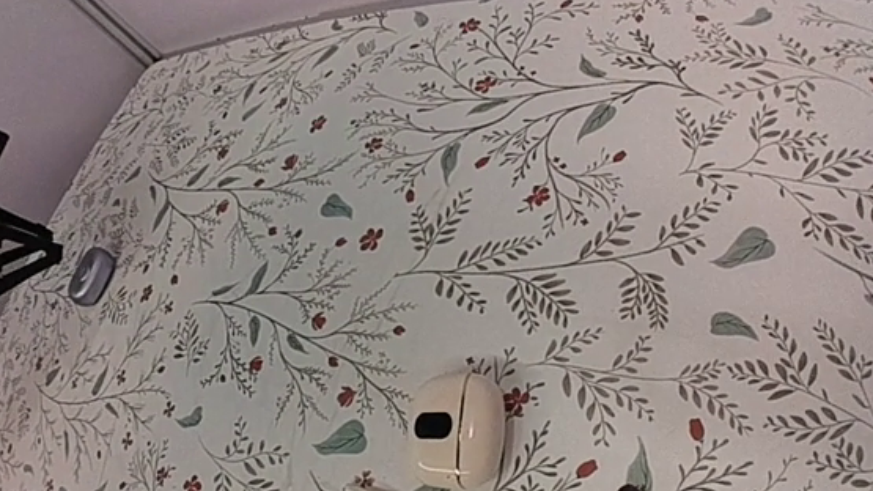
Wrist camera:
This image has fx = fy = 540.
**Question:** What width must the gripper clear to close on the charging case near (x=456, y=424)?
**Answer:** 4.2 cm

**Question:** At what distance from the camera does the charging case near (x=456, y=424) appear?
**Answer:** 22.3 cm

